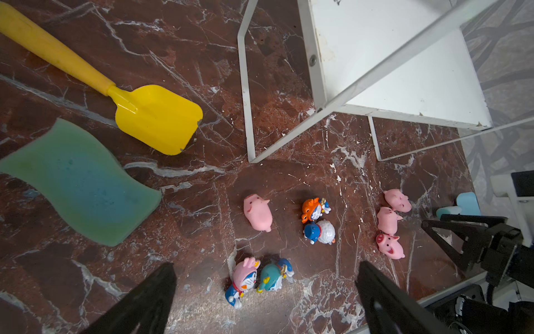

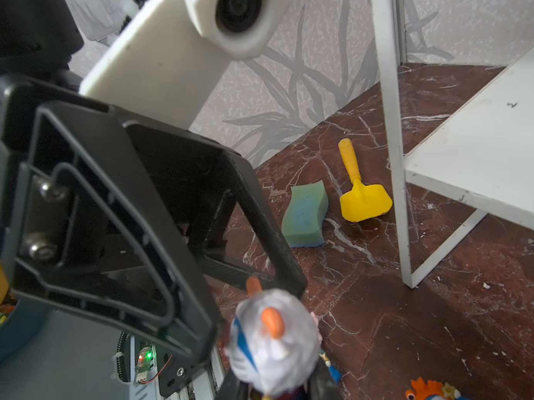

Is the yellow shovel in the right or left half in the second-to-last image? left
